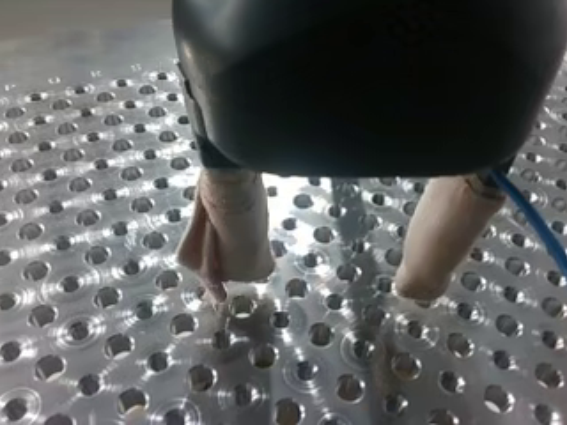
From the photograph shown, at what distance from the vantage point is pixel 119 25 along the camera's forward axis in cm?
31.9

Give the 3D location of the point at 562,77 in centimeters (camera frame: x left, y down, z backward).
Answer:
(-15.6, -7.6, -29.7)

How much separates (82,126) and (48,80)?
0.045 meters

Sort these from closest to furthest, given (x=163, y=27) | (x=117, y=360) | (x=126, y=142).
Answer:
(x=117, y=360) < (x=126, y=142) < (x=163, y=27)

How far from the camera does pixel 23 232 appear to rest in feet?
0.663

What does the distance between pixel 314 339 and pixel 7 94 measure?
0.193 meters

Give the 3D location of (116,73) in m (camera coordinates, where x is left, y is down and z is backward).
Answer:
(0.085, -0.071, -0.282)

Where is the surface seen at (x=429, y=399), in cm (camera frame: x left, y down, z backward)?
(-4.4, 5.6, -15.8)

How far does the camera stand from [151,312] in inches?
7.02

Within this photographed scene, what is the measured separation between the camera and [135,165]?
0.758 ft

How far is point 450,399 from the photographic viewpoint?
158 mm

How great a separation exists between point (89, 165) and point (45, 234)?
40mm

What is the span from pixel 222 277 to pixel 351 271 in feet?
0.177

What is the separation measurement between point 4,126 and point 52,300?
0.105 m

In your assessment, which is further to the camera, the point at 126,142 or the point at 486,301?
the point at 126,142

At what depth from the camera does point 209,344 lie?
0.170 meters

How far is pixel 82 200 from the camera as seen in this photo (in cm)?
21.5

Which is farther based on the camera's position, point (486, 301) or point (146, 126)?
point (146, 126)

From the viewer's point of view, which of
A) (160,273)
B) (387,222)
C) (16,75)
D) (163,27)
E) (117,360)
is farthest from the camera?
(163,27)

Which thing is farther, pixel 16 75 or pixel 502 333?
pixel 16 75

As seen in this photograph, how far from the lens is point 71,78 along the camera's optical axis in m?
0.277

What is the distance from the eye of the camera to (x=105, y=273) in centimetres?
19.0
